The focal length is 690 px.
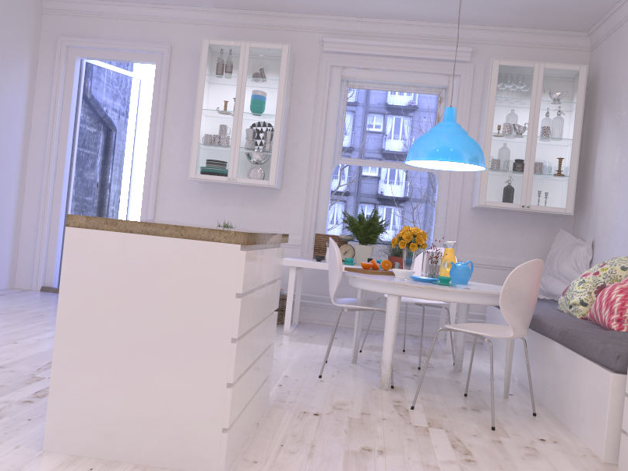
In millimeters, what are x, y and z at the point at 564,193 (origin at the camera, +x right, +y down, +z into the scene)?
(2176, -366, 6056)

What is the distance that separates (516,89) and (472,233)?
53.3 inches

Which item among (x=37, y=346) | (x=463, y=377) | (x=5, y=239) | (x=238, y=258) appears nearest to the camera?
(x=238, y=258)

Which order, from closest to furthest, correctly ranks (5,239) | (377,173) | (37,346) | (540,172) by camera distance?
(37,346), (540,172), (5,239), (377,173)

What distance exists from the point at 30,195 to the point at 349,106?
10.9ft

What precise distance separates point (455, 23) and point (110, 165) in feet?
12.8

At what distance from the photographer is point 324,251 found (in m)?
6.31

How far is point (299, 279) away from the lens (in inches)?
249

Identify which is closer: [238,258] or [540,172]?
[238,258]

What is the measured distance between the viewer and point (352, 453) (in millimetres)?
2776

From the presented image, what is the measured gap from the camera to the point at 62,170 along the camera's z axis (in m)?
6.90

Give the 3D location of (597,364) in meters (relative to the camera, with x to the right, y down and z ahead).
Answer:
(1.31, 0.60, 3.24)

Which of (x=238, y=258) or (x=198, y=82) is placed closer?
(x=238, y=258)

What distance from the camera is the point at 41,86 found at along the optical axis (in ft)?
22.5

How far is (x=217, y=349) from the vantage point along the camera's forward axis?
238 cm

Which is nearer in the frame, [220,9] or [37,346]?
[37,346]

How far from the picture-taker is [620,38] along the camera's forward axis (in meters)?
5.64

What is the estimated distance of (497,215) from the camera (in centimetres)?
649

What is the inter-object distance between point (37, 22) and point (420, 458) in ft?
19.4

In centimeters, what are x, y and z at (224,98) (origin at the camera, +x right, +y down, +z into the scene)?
(-83, -126, 631)

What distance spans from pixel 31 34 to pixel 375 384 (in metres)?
4.98

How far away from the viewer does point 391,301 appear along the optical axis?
13.1ft

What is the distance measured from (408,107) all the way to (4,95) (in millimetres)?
3812
